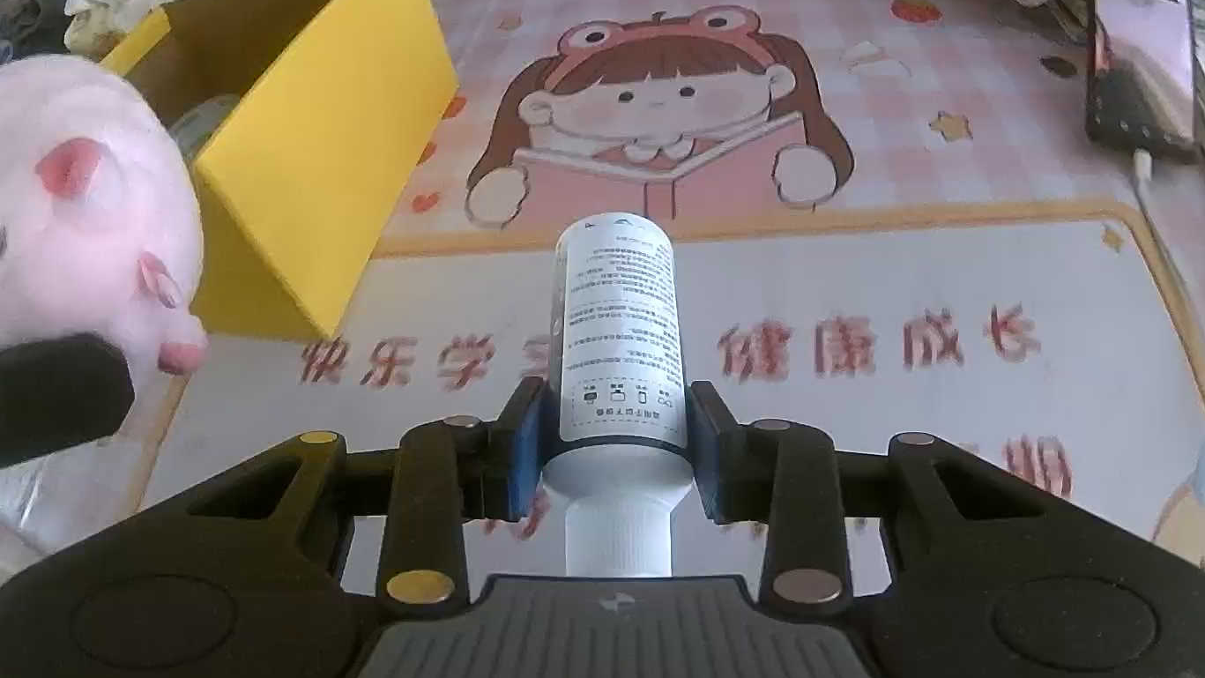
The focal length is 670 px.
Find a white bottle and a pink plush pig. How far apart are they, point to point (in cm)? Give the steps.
White bottle: pixel (622, 469), depth ≈ 11.6 cm
Pink plush pig: pixel (63, 211), depth ≈ 8.0 cm
Gap across the image ≈ 10.2 cm
Depth gap = 11.6 - 8.0 = 3.6 cm
Distance = sqrt(gap across the image^2 + depth gap^2) = sqrt(10.2^2 + 3.6^2) = 10.8 cm
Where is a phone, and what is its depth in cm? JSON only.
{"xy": [1141, 91], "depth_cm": 27.2}
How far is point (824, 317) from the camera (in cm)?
26.2
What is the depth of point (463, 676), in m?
0.04
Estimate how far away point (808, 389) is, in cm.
24.1
